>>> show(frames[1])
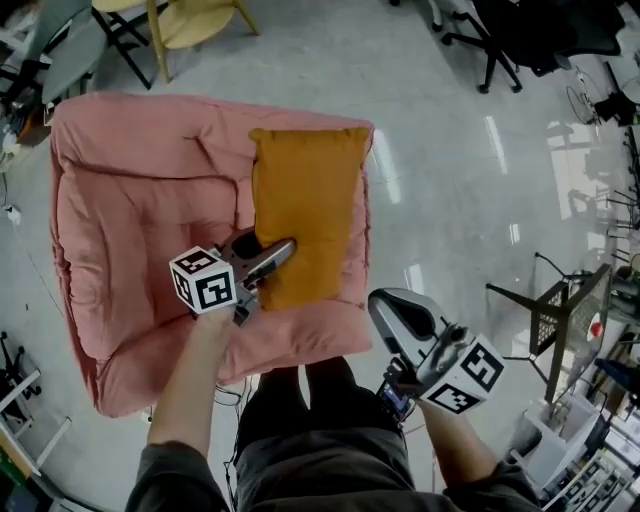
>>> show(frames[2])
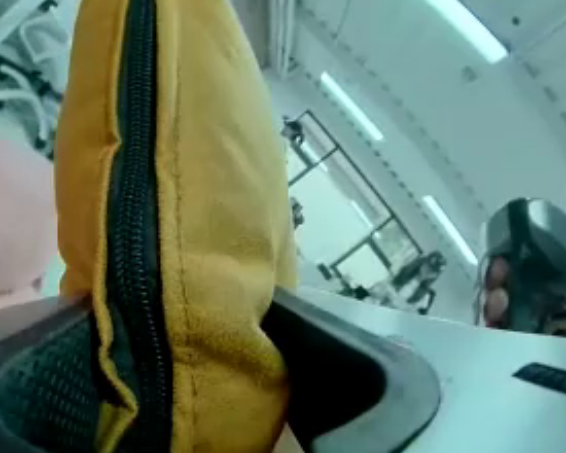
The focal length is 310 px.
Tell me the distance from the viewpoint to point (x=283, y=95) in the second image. The camera is 547cm from point (x=283, y=95) in the second image.
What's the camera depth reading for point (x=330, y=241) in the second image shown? Close to 593cm.
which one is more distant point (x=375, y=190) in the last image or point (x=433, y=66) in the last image It would be point (x=375, y=190) in the last image.
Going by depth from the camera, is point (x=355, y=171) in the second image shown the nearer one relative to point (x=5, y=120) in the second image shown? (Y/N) N
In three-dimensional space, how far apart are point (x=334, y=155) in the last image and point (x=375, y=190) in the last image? 97cm or so.
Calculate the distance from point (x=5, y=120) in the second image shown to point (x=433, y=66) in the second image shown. 355cm
